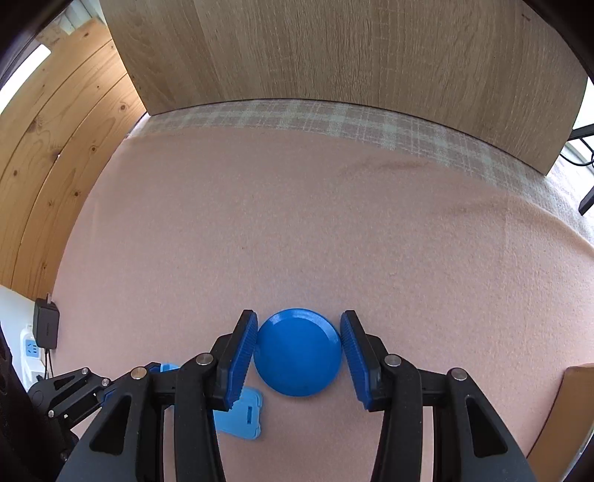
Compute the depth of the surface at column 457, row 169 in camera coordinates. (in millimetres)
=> That's 140 mm.
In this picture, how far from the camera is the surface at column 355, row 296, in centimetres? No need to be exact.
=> I'd estimate 13 cm.
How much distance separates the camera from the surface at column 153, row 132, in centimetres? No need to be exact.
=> The camera is 24 cm from the surface at column 153, row 132.
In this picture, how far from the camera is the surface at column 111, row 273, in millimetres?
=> Estimated at 172 mm.
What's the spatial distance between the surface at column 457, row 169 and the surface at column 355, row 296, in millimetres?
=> It comes to 133 mm.
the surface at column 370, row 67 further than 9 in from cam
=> Nope
